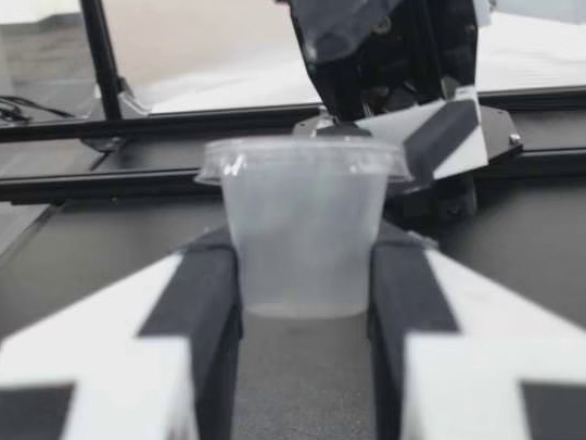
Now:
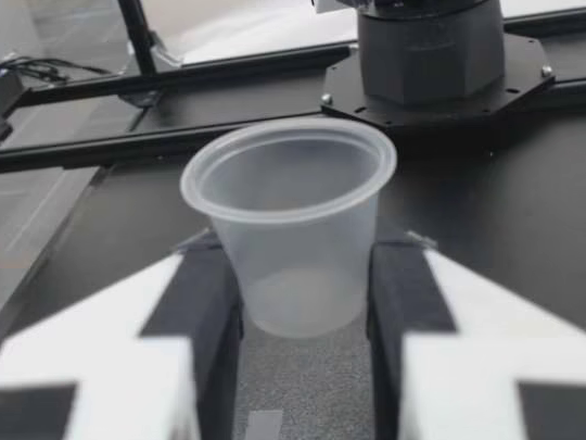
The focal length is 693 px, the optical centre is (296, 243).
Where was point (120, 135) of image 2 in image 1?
[79, 173]
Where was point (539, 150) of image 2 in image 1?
[506, 213]
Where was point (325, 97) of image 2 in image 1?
hidden
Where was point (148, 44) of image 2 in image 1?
[116, 89]
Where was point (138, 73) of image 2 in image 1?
[103, 118]
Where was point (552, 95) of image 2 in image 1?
[519, 163]
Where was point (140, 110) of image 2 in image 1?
[101, 154]
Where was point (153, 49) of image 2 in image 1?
[121, 95]
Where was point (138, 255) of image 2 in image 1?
[77, 291]
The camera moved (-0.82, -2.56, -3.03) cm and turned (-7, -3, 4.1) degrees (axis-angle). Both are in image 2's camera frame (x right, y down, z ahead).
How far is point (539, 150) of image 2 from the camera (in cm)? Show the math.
Same point in image 1: (506, 213)
Lens distortion: small
Corrected for the turn = (506, 213) rotated by (7, 3, -4.1) degrees = (544, 109)
Shift in y = 109 - 150 = -41 px
Pixels from centre = 109 - 243 = -134 px
Depth = (focal length * move down - pixels from centre * move ahead) / shift = (693 * (-2.56) - (-134) * (-3.03)) / (-41) = (-1774.08 - 406.02) / (-41) = -2180.1 / (-41) = 53.2 cm
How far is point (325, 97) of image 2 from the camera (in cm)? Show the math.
Same point in image 1: hidden, so can't triangulate
Depth: about 62.6 cm
